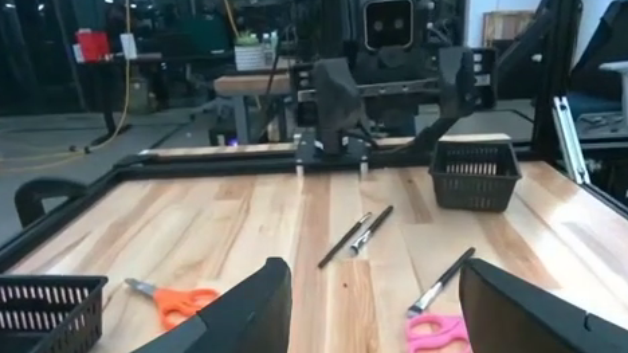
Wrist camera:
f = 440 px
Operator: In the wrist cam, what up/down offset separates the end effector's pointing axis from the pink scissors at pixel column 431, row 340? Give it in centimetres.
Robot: down 16.8 cm
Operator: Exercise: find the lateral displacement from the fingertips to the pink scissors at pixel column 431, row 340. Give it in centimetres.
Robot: right 5.9 cm
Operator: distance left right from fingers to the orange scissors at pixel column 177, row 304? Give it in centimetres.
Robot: left 16.4 cm
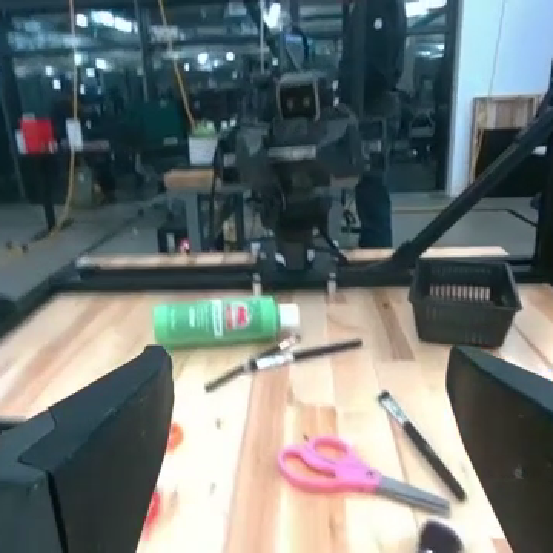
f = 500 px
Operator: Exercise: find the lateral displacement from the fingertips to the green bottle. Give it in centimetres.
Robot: left 5.8 cm
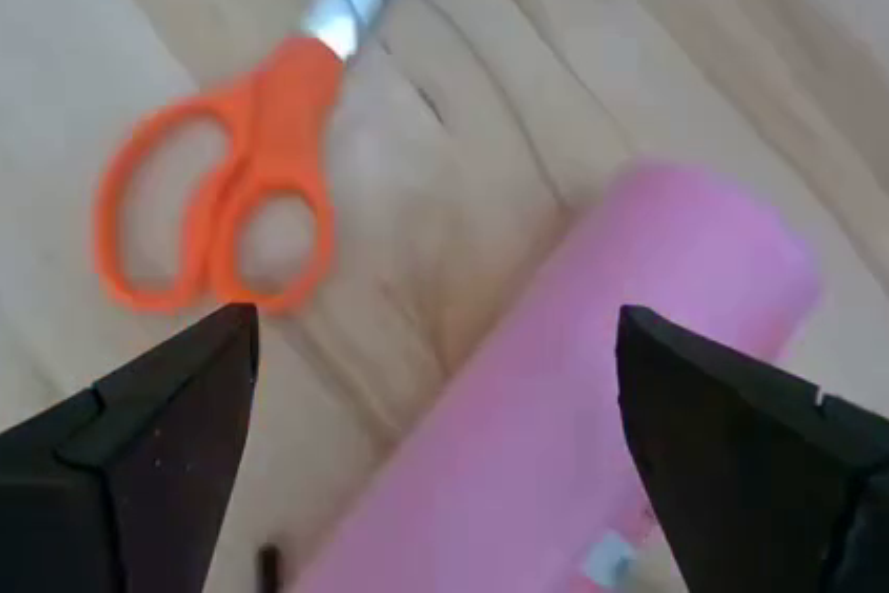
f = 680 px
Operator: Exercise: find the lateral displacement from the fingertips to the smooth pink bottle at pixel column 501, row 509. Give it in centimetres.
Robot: right 1.6 cm
